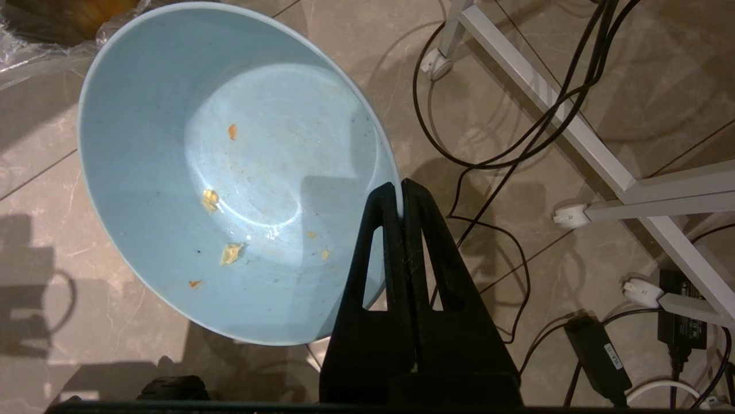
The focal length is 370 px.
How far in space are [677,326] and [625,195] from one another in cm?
30.2

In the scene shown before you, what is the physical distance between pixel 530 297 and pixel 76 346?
77.5cm

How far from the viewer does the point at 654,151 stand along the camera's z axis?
0.620 meters

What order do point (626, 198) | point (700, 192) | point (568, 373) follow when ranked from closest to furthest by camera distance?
1. point (700, 192)
2. point (626, 198)
3. point (568, 373)

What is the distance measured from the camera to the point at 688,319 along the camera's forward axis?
22.99 inches

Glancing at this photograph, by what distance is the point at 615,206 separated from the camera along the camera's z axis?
0.485m

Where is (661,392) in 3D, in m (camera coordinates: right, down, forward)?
(0.468, 0.296, 0.586)

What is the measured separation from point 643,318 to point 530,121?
0.378 m

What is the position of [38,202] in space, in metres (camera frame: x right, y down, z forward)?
(-0.594, -0.010, 0.660)

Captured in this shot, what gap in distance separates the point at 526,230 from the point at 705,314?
24.3cm

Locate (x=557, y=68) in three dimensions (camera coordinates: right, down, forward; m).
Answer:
(0.324, -0.240, 0.633)

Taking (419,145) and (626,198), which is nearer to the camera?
(626,198)

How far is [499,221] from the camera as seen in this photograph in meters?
0.614

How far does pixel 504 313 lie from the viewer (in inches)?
23.70

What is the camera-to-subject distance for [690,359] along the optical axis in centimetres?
59.1

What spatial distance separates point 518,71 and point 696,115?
1.299 ft

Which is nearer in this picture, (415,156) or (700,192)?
(700,192)

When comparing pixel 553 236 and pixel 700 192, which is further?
pixel 553 236

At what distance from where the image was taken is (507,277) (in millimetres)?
606

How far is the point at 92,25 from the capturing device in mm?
348

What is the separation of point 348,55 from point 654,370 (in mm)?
739

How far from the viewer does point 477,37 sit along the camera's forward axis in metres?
0.497

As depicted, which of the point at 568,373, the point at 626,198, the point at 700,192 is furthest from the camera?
the point at 568,373
